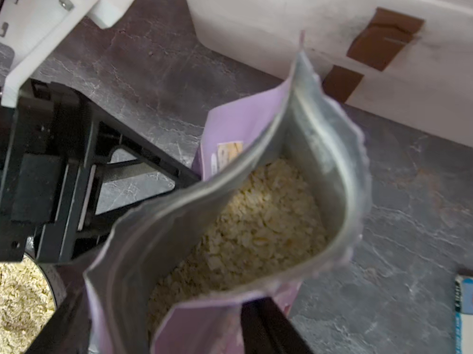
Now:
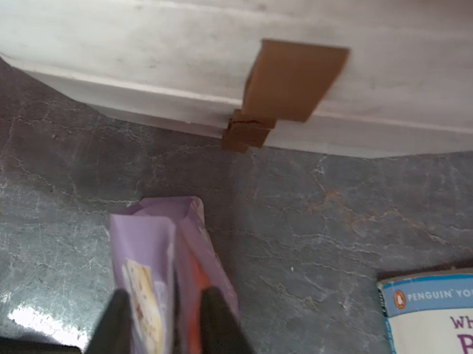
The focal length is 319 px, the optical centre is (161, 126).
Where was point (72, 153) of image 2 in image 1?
[164, 72]
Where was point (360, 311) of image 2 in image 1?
[427, 299]
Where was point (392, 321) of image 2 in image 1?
[464, 318]
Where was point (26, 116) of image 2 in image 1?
[129, 30]
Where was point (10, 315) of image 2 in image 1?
hidden
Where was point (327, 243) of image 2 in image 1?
[406, 222]
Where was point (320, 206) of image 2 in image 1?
[407, 183]
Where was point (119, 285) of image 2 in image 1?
moved
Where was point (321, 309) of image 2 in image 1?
[383, 285]
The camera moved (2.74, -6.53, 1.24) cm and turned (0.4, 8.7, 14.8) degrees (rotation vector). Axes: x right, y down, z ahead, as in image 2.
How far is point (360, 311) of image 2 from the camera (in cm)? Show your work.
Same point in image 1: (427, 299)
Lens distortion: small, but non-square pixels can throw off triangulation
Depth by eye ≈ 25.6 cm
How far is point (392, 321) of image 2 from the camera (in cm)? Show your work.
Same point in image 1: (464, 318)
Lens distortion: small, but non-square pixels can throw off triangulation
Depth by eye ≈ 24.5 cm
